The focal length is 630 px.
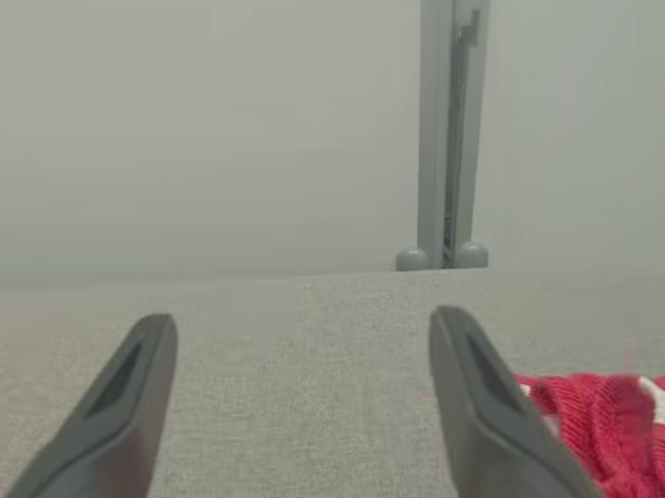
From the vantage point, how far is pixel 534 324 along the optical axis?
0.40m

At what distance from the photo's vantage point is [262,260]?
2.556 ft

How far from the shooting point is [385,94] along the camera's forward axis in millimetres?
688

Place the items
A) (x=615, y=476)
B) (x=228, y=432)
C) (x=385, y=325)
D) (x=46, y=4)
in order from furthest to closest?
(x=46, y=4), (x=385, y=325), (x=228, y=432), (x=615, y=476)

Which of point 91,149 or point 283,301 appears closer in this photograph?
point 283,301

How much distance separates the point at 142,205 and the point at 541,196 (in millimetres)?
464

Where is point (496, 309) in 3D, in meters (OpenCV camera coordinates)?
(0.106, 0.039, 0.420)

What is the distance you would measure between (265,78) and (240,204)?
0.15 meters

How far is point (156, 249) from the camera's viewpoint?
76.6cm

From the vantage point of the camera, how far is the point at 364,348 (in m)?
0.38

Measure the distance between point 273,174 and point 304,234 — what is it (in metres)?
0.09

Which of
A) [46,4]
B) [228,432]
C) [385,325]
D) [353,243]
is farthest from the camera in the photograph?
[353,243]

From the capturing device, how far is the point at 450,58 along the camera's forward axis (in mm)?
673

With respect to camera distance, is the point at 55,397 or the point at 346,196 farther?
the point at 346,196

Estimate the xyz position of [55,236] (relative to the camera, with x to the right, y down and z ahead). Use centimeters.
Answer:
(-33.5, -1.5, 75.3)

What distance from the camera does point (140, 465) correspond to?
0.09 m

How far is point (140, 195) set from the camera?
2.401 feet

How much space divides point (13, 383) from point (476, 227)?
555 mm

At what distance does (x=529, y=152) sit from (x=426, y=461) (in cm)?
50.1

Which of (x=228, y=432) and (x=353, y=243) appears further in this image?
(x=353, y=243)

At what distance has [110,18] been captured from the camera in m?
0.64

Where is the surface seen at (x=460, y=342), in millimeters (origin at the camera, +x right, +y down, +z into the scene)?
(19, 14, 94)

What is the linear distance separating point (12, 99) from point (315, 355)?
0.51 meters
